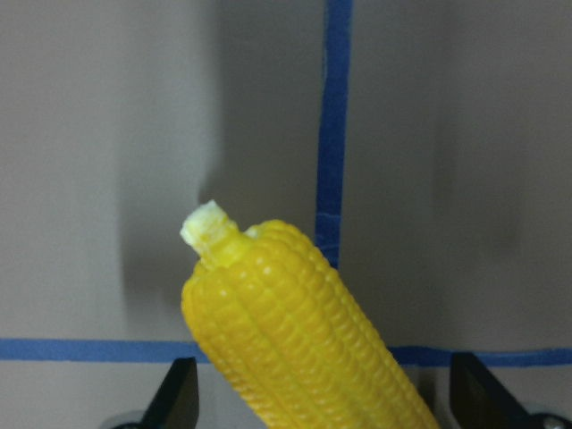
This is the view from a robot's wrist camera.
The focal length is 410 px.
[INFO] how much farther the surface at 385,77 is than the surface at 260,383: 28 millimeters
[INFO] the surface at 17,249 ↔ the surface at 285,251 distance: 111 millimeters
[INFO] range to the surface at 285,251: 124 millimeters
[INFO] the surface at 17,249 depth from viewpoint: 161 millimeters
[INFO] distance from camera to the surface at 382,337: 174 millimeters
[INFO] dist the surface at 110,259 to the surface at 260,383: 80 millimeters
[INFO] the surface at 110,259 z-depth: 164 millimeters
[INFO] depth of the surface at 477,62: 152 millimeters
